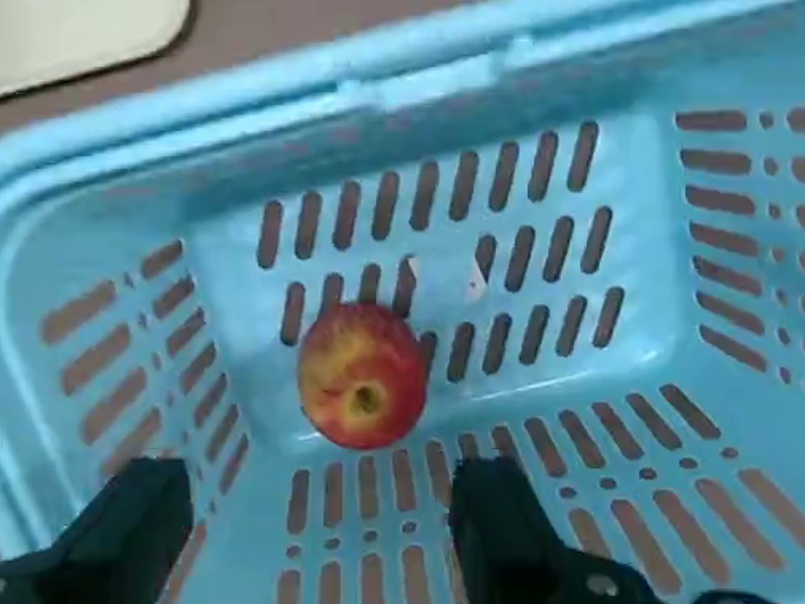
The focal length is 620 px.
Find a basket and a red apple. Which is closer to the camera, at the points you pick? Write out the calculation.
Basket: pixel (42, 207), depth ~ 17.3 cm
Red apple: pixel (361, 375), depth ~ 29.7 cm
Depths: 17.3 < 29.7
Answer: basket
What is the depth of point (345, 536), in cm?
29.8
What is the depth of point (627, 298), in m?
0.350
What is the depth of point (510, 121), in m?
0.322
